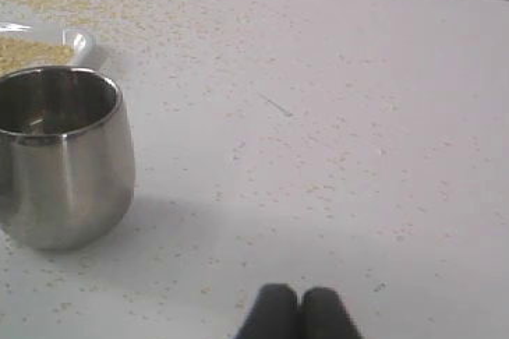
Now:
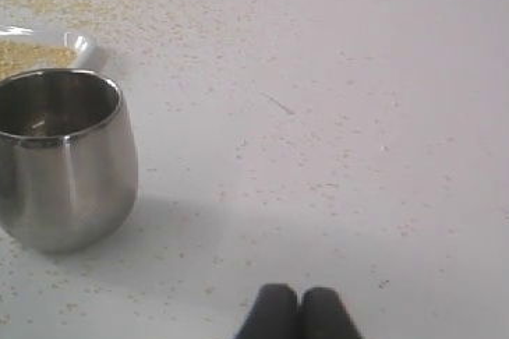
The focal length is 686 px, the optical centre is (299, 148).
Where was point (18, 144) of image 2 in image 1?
[16, 141]
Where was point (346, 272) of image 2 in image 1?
[342, 275]
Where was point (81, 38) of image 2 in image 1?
[80, 36]
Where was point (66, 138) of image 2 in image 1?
[64, 136]
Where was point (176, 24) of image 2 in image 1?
[175, 24]
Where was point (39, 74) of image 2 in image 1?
[38, 71]
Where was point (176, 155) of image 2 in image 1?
[173, 155]
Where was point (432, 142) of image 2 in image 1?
[430, 147]
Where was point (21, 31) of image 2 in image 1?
[20, 28]
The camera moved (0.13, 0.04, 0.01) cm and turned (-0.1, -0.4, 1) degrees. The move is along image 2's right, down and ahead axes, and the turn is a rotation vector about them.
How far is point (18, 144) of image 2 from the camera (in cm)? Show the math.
In image 1: (16, 141)
Lens distortion: small
With the camera's turn undone = (16, 141) rotated by (0.1, 0.4, -1) degrees = (21, 145)
Parallax in x = 21 - 18 = 3 px, too small to triangulate
Estimated depth ≈ 32.1 cm
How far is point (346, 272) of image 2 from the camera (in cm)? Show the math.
In image 1: (342, 275)
Lens distortion: small
With the camera's turn undone = (342, 275) rotated by (0.1, 0.4, -1) degrees = (349, 273)
Parallax in x = 349 - 346 = 3 px, too small to triangulate
Estimated depth ≈ 37.0 cm
